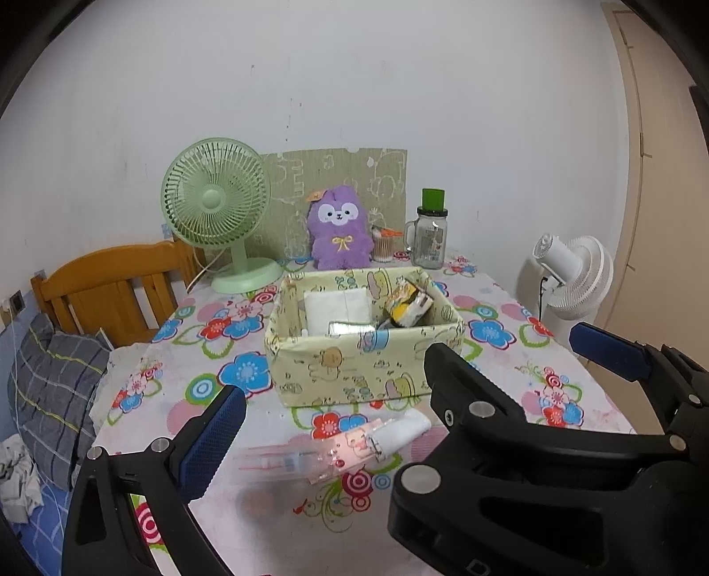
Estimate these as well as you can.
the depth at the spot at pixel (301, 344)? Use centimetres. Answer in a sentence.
The camera is separated from the spot at pixel (301, 344) by 23.8 centimetres.
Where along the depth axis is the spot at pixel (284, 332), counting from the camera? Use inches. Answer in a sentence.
The distance from the camera to the spot at pixel (284, 332) is 11.6 inches.
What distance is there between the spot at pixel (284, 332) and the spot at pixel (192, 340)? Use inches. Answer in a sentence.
The real-world distance between the spot at pixel (284, 332) and the spot at pixel (192, 340) is approximately 9.0 inches.
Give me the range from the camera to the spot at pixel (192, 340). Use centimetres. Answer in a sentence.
Along the camera's viewing axis, the spot at pixel (192, 340) is 40.3 centimetres out.
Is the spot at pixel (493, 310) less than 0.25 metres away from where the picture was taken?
no
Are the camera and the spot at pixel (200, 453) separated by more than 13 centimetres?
no
